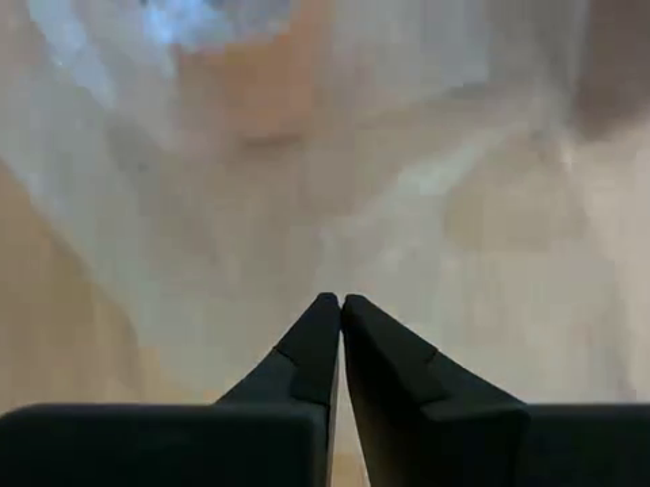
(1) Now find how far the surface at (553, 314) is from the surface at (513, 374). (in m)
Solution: roughly 0.033 m
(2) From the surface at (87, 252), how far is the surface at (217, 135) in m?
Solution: roughly 0.079 m
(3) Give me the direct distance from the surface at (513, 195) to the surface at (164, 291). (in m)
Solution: roughly 0.165 m
